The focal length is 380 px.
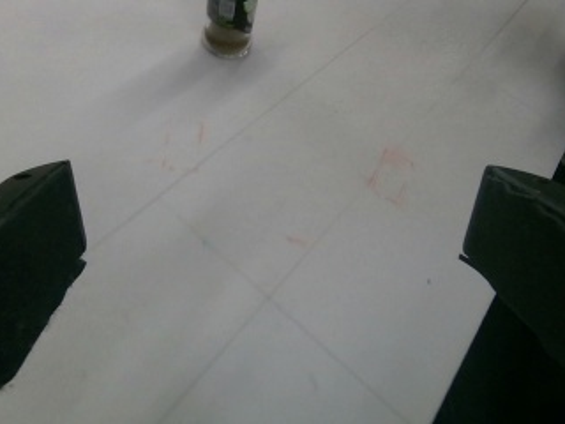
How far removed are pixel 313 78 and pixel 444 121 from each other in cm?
11.5

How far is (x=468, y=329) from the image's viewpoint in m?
0.240

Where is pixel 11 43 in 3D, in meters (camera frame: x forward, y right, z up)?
(0.264, -0.199, 0.124)

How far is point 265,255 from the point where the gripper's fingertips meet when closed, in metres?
0.127

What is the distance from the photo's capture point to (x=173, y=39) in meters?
0.305

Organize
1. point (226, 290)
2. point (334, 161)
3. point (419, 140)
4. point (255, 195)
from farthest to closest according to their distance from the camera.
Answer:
point (419, 140)
point (334, 161)
point (255, 195)
point (226, 290)

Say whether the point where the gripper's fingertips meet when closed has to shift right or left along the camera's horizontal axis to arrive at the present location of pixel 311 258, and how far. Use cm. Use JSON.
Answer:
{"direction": "right", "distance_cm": 2.2}

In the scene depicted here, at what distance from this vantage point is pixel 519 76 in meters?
0.389

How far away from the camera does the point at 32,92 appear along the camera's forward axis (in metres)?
0.248

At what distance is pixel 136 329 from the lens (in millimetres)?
192

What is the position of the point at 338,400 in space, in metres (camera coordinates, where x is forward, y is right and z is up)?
(0.200, 0.028, -0.097)

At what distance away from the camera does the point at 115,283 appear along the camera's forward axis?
202mm

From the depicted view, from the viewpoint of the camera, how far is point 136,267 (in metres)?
0.209

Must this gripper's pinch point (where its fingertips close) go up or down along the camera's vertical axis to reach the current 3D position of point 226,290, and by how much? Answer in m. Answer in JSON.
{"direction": "down", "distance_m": 0.049}

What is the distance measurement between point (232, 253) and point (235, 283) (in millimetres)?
19

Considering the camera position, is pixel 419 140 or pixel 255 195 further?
pixel 419 140

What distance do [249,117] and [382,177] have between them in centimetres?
10.6

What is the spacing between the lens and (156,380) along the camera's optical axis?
18.3 centimetres

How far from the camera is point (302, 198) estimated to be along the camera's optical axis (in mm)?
258

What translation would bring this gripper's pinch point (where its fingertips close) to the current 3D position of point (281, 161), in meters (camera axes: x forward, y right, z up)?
(0.161, 0.003, 0.030)

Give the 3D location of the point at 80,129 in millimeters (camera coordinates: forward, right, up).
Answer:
(243, -134, 54)

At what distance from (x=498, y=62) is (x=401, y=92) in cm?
13.3

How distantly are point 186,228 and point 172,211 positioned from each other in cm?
1.5

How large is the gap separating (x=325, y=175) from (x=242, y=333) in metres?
0.124

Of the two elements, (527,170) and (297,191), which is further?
(527,170)

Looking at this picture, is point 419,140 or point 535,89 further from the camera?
point 535,89

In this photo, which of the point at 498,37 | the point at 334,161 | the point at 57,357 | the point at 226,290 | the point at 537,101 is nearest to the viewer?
the point at 57,357
